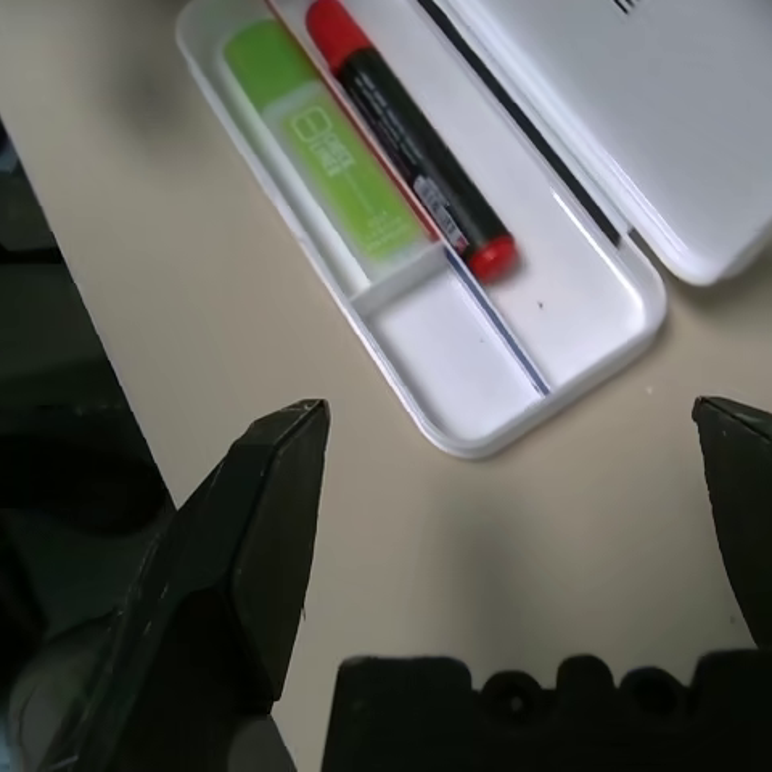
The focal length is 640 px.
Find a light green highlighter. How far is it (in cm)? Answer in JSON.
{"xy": [361, 197], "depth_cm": 20.5}
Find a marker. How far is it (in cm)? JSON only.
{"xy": [460, 209], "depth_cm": 19.8}
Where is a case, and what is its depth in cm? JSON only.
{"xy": [631, 132], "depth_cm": 18.4}
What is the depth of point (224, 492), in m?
0.089
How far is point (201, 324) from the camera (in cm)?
21.4
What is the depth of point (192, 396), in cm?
20.8
